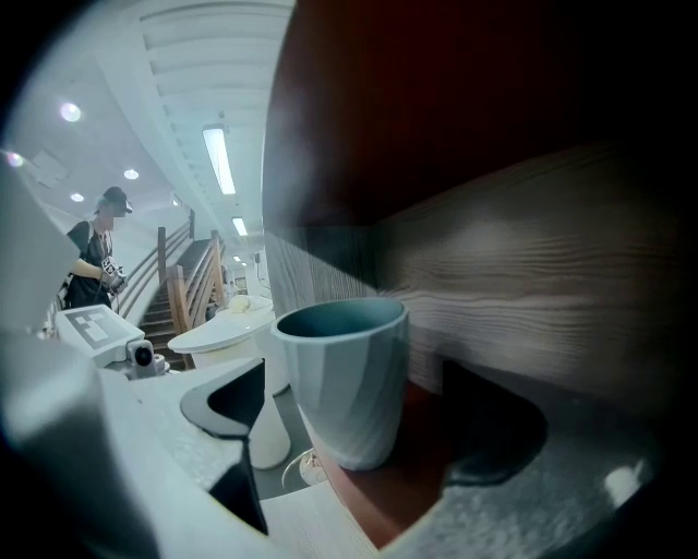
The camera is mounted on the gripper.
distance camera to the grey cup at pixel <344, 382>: 6.1 centimeters
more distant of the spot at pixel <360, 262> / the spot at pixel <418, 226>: The spot at pixel <360, 262>
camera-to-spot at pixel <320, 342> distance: 6.1 centimeters
